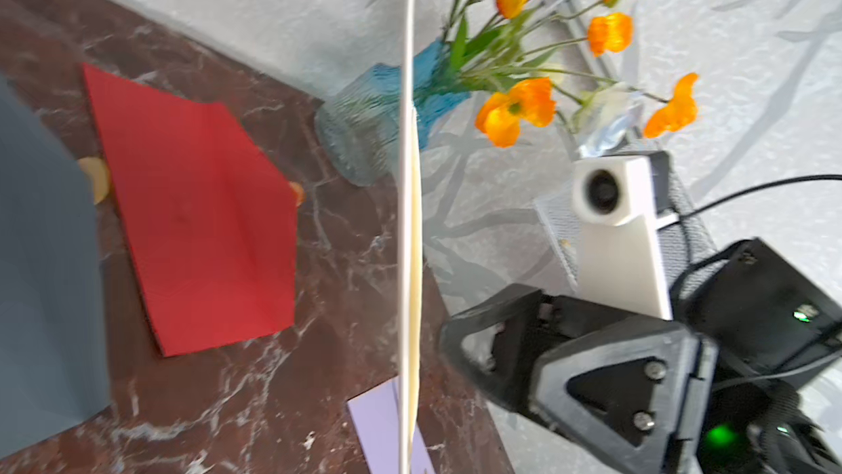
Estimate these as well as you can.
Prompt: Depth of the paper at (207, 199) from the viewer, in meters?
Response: I'd estimate 0.400 m.

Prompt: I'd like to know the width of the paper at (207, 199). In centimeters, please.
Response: Somewhere near 14.5 cm.

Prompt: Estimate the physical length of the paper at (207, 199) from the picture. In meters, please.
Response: I'd say 0.218 m.

